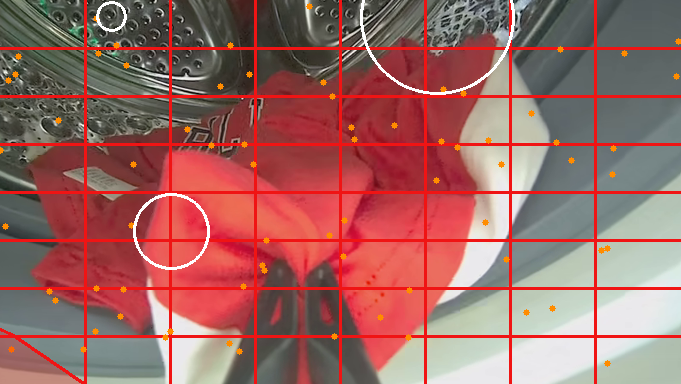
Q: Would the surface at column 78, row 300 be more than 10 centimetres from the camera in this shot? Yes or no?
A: Yes.
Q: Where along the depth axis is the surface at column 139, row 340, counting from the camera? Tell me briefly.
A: Depth: 14.3 centimetres.
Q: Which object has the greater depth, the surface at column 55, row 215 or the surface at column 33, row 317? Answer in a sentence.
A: My answer is the surface at column 55, row 215.
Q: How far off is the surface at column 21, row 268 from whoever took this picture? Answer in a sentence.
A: The camera is 14.1 centimetres from the surface at column 21, row 268.
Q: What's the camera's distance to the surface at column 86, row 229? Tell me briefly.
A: Roughly 16.2 centimetres.
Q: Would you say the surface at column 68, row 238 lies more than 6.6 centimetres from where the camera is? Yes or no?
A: Yes.
